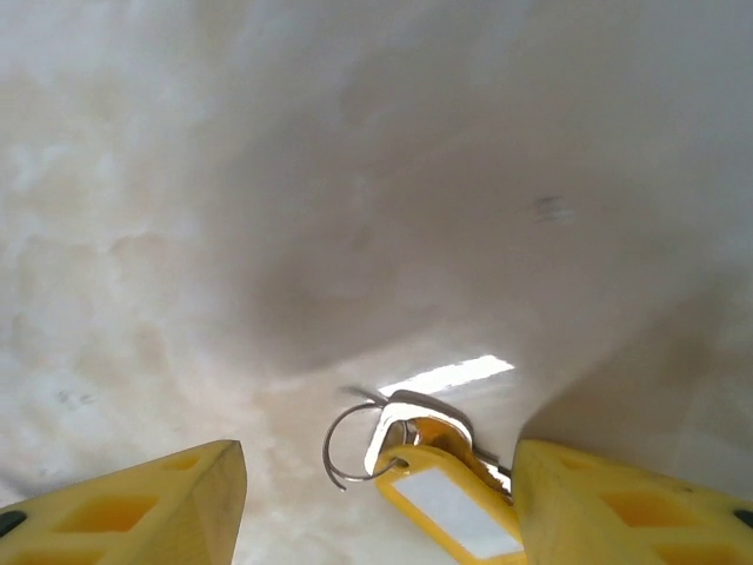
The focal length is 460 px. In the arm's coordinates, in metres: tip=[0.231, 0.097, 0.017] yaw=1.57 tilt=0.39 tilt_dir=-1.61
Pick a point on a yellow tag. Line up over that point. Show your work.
Yellow tag: pixel (466, 517)
Going straight down, the gripper lands at: (396, 431)
Offset right in the picture ≈ 0.017 m
Offset up in the picture ≈ -0.015 m
Picture right, in the arm's axes = (cos(yaw), sin(yaw)) = (cos(1.57), sin(1.57)) = (0.001, 1.000)
Picture up, in the arm's axes = (-sin(yaw), cos(yaw)) = (-1.000, 0.001)
Move = offset right · picture right + offset up · picture up = 0.017 · (0.001, 1.000) + (-0.015) · (-1.000, 0.001) = (0.015, 0.017) m
Target = tip + move = (0.231, 0.097) + (0.015, 0.017) = (0.246, 0.114) m
Length of the move = √(0.015² + 0.017²) = 0.023 m
Lined up before the move (within 0.02 m)? 0.023 ≥ 0.02, so no
